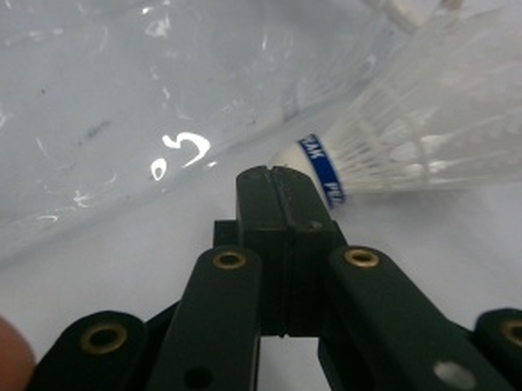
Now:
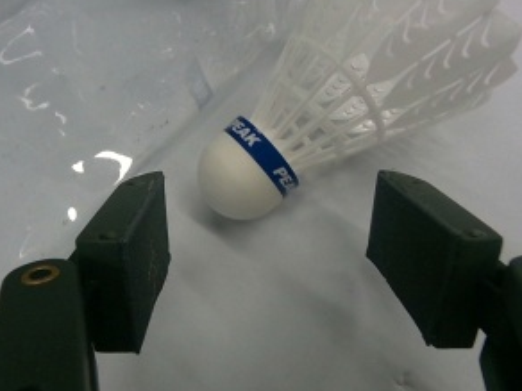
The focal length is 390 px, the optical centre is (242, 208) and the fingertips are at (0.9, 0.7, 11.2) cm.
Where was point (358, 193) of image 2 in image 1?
[397, 228]
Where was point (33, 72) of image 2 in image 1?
[158, 51]
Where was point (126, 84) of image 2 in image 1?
[228, 82]
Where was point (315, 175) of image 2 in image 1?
[362, 200]
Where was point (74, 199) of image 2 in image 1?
[160, 162]
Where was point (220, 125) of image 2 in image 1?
[295, 137]
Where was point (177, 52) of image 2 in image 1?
[280, 67]
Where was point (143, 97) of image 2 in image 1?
[240, 96]
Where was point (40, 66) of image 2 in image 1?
[164, 48]
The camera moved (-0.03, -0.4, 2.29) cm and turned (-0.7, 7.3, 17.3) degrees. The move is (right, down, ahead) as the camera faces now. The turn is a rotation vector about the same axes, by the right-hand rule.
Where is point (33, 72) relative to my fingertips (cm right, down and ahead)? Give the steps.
Match in image 1: (158, 51)
Lens distortion: small, but the shift is too small to rely on once the turn is undone
Depth by eye ≈ 15.1 cm
Right of the camera = (x − centre x) × depth / focal length = (33 − 242) × 15.1 / 390 = -8.1 cm
Down from the camera = (y − centre y) × depth / focal length = (72 − 208) × 15.1 / 390 = -5.3 cm
Offset = (right, down, depth) − fingertips = (-8.1, -5.3, 15.1) − (0.9, 0.7, 11.2) = (-9.0, -6.0, 3.9) cm
Is that point where the fingertips would close? no
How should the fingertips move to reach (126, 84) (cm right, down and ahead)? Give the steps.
Match in image 1: (228, 82)
Lens distortion: small, but the shift is too small to rely on once the turn is undone
Depth by eye ≈ 14.7 cm
Right of the camera = (x − centre x) × depth / focal length = (126 − 242) × 14.7 / 390 = -4.4 cm
Down from the camera = (y − centre y) × depth / focal length = (84 − 208) × 14.7 / 390 = -4.7 cm
Offset = (right, down, depth) − fingertips = (-4.4, -4.7, 14.7) − (0.9, 0.7, 11.2) = (-5.3, -5.4, 3.5) cm
Is that point where the fingertips would close? no
